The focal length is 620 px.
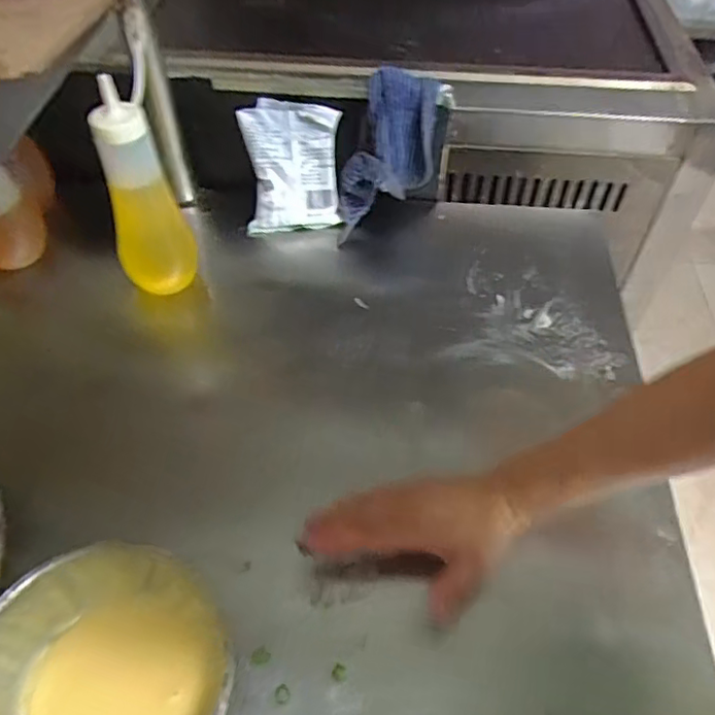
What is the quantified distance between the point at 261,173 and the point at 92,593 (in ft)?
1.58

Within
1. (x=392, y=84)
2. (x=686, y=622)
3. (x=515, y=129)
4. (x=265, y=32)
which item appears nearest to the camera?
(x=686, y=622)

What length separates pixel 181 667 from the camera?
419mm

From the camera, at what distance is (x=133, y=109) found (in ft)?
1.80

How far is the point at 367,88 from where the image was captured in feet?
2.21

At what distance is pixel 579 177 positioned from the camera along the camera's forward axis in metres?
0.85

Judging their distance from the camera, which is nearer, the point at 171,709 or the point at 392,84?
the point at 171,709

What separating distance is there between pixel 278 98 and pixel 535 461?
48.6 centimetres

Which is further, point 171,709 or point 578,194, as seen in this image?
point 578,194

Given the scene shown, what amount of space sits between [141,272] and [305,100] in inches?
10.34

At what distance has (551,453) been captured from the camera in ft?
1.54

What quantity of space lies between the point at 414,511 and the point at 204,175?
0.53m

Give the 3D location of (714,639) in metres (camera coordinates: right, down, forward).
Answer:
(0.745, 0.588, 1.295)

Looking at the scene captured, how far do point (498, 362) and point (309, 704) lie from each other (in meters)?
0.35

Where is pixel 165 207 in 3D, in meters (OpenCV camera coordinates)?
(-0.192, -0.149, 0.619)

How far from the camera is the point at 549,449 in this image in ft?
1.55

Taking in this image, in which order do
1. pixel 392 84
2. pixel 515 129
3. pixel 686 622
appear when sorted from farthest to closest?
pixel 515 129 → pixel 392 84 → pixel 686 622

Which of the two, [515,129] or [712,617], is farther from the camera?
[712,617]

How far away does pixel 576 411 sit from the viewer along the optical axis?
61.7 centimetres

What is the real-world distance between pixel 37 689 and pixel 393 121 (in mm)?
605

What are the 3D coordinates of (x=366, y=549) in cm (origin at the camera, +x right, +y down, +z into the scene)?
(0.7, 14.4, 46.6)

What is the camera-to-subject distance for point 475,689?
443 mm

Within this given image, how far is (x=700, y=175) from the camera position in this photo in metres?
0.85
